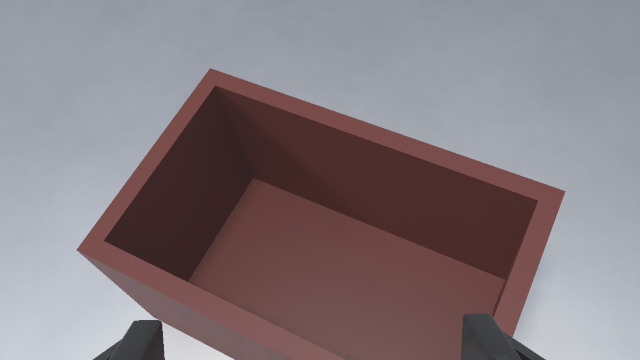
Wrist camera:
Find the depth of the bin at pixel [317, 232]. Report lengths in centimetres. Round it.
26 cm

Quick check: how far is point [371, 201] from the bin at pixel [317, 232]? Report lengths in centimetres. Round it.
3 cm

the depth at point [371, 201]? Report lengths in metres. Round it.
0.24 m

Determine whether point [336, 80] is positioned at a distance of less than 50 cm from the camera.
yes

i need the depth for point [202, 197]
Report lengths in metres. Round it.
0.24 m

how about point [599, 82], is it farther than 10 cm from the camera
yes

